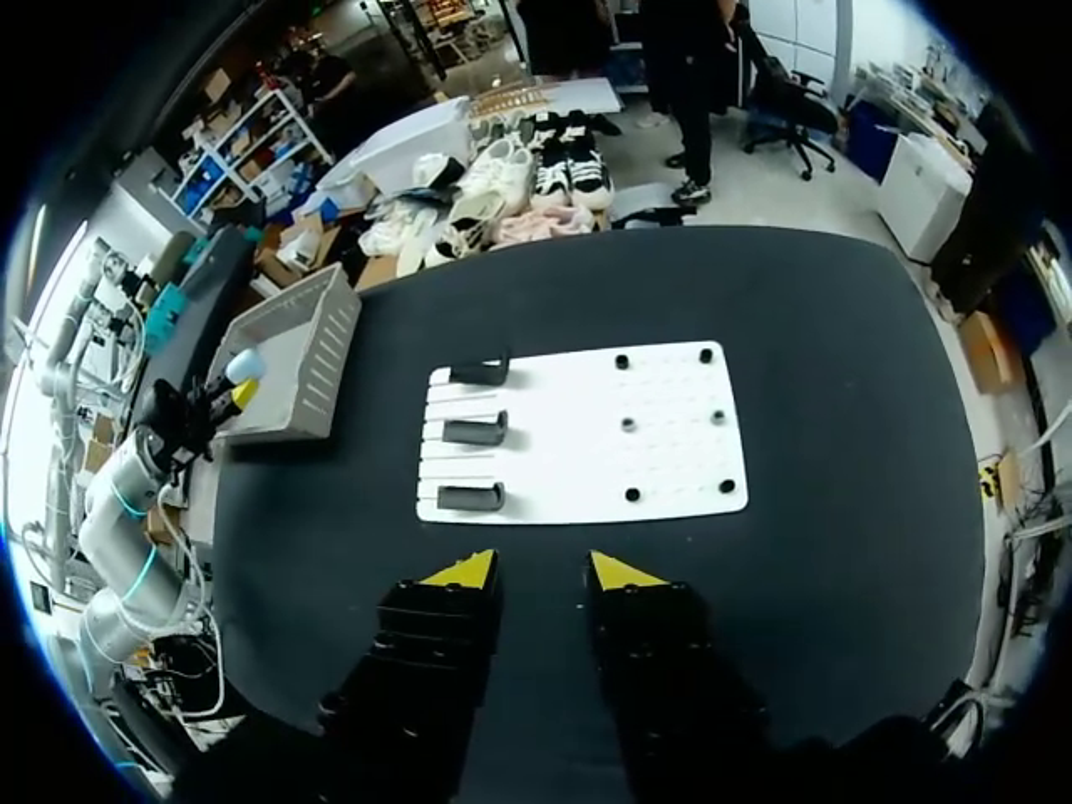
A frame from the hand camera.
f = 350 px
Depth reading at the board? Roughly is fine.

Close to 310 millimetres.

Measure the width of the board from the image. Roughly is fine.

roughly 159 millimetres

